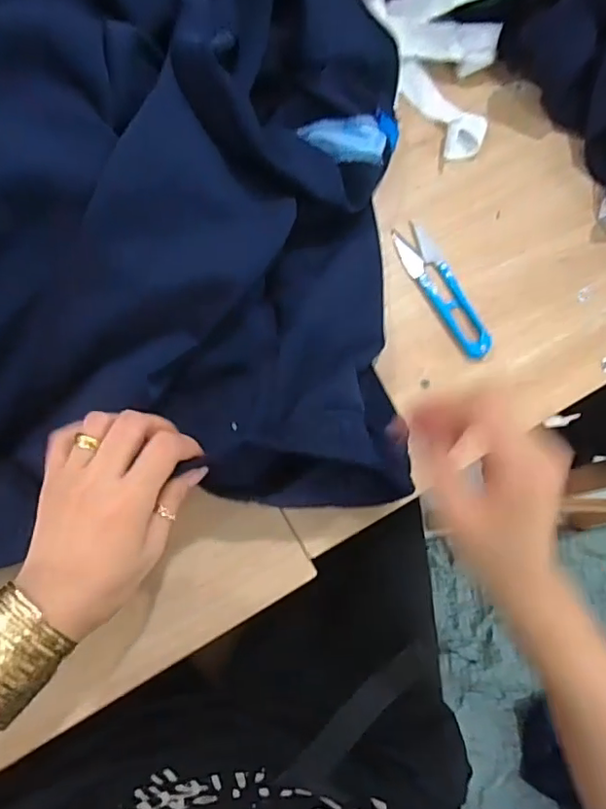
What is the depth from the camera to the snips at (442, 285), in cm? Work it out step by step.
Edge pixels: (395, 231), (483, 360)
True size across the view ≈ 12.3 cm
Size in the image = √((483 - 395)² + (360 - 231)²) = 156 px
Focal length ≈ 560 px
Distance = focal length · true size / size in the image = 560 · 12.3 / 156 = 44.2 cm
